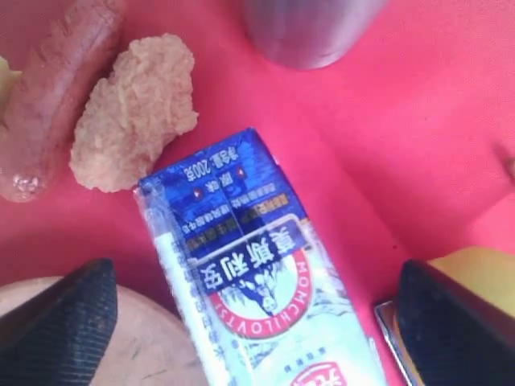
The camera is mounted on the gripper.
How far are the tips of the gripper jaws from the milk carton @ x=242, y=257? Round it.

approximately 1 cm

